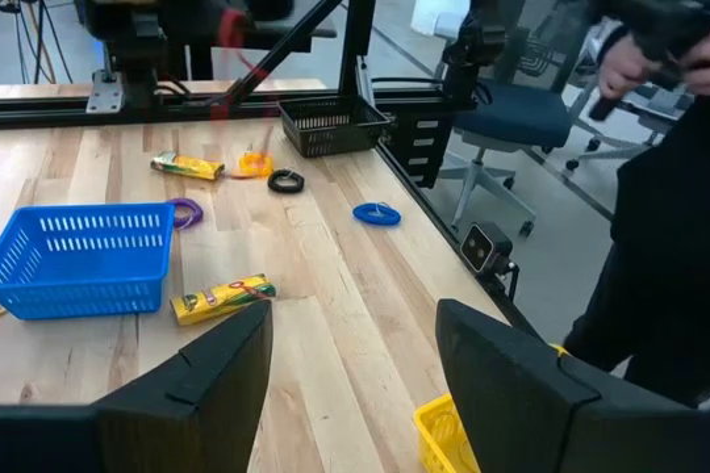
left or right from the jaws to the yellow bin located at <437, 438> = Right.
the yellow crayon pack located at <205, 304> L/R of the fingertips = Left.
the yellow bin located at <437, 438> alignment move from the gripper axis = 7cm to the right; 18cm down.
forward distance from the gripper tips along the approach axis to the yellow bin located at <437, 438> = 14cm.
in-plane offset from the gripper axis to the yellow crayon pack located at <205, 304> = 12cm to the left; 14cm down.
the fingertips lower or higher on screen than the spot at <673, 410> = Higher.
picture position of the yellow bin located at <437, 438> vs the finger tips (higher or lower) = Lower.
